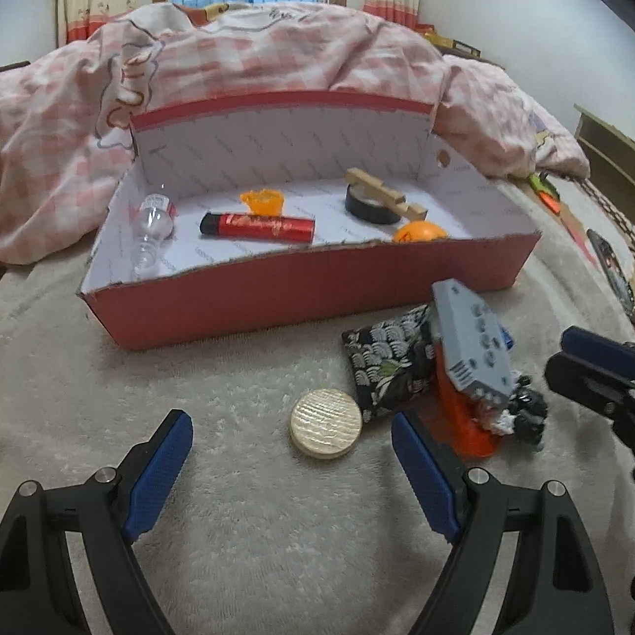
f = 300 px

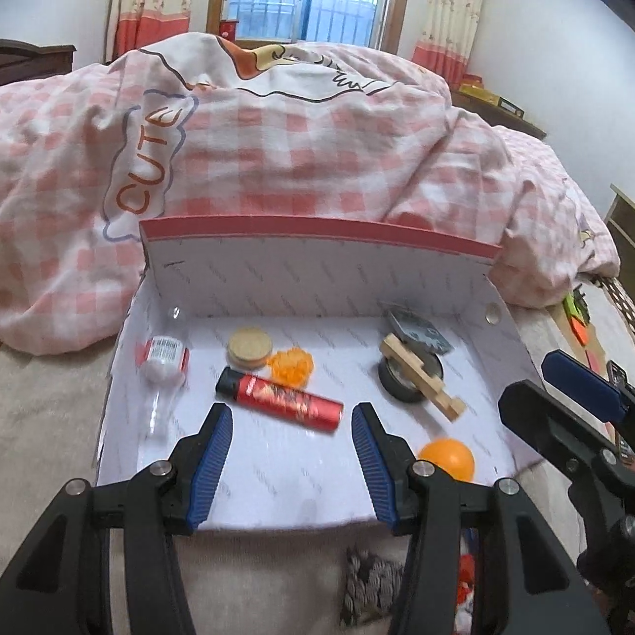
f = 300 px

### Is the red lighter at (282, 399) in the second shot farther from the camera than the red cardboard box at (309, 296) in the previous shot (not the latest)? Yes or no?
Yes

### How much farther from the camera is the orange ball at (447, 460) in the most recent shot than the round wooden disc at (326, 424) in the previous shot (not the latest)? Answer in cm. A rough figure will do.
2

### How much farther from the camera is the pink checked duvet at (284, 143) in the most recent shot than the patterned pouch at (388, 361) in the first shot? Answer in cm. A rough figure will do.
6

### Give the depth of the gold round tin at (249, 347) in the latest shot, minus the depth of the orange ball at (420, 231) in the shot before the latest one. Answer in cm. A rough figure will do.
5

